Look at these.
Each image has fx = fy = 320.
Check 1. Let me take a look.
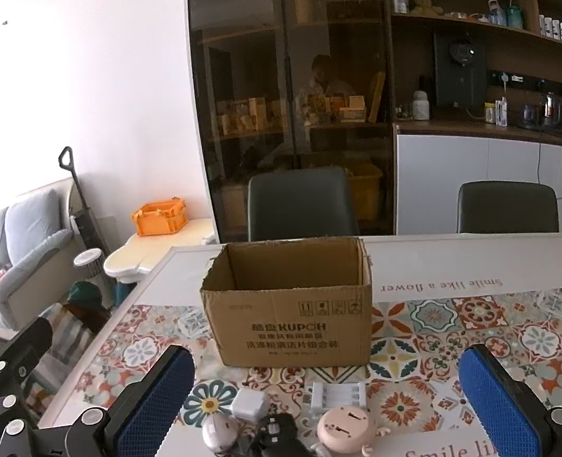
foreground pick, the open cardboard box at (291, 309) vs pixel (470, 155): the open cardboard box at (291, 309)
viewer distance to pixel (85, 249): 188cm
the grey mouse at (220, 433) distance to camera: 34cm
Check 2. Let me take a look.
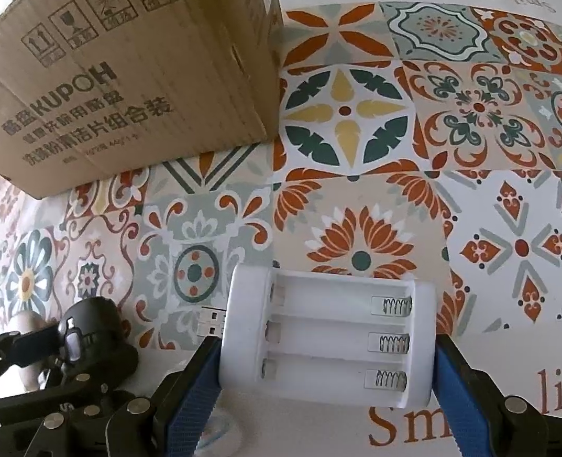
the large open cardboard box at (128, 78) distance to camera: 14cm
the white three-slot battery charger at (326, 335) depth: 11cm
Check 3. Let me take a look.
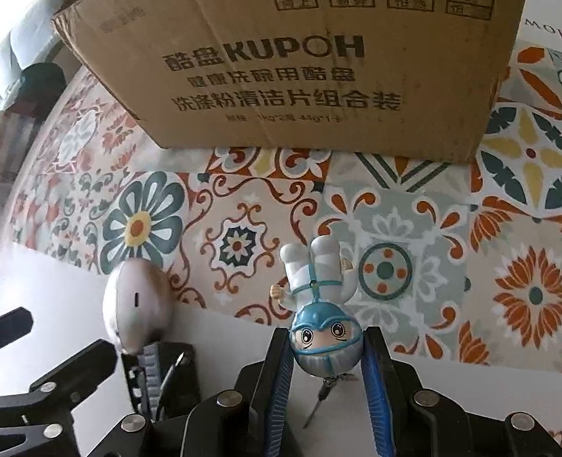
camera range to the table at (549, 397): 11cm
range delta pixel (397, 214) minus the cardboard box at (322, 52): 5cm
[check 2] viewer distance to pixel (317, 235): 17cm
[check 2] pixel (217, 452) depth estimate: 14cm
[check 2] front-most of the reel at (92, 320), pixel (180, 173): the reel at (92, 320)
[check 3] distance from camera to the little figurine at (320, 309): 10cm
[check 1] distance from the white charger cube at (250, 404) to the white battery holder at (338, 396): 12cm
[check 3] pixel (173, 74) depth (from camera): 16cm
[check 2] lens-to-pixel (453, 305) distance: 14cm
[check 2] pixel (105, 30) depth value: 11cm
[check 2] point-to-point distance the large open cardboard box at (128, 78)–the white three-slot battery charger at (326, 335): 15cm
